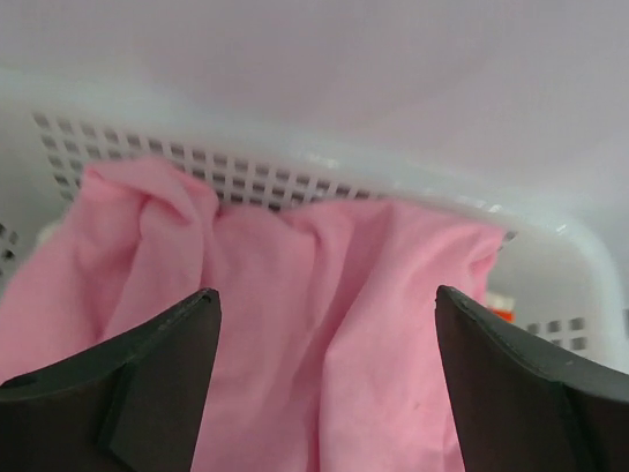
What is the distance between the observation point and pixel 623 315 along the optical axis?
21.9 centimetres

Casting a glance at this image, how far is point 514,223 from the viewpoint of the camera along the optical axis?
0.744 feet

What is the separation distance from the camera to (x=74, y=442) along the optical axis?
0.218ft

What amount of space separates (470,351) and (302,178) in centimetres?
13.3

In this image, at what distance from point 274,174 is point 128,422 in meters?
0.157

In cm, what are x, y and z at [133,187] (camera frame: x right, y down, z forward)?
(-8.9, -2.4, 22.3)

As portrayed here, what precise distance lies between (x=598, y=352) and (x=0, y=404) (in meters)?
0.241

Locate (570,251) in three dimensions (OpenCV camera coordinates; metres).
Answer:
(0.133, 0.008, 0.229)

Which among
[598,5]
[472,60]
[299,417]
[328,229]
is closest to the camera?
[598,5]

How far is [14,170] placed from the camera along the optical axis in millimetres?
239

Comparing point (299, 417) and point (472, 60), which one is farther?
point (299, 417)

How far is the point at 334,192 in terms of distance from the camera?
0.749 ft

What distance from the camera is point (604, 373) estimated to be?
0.269 ft

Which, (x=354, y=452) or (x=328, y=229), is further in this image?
(x=328, y=229)

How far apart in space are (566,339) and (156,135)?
0.226 m

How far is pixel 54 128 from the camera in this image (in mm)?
226

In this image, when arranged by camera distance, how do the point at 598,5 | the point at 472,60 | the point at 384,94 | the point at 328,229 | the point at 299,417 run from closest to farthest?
the point at 598,5 → the point at 472,60 → the point at 384,94 → the point at 299,417 → the point at 328,229

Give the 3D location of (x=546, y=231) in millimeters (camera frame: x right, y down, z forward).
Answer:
(119, -2, 228)

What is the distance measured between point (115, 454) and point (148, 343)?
23 millimetres

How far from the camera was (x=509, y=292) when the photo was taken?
24.6 cm

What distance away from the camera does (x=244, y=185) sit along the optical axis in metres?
0.236

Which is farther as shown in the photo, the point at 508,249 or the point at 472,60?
the point at 508,249

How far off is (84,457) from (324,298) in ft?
0.528
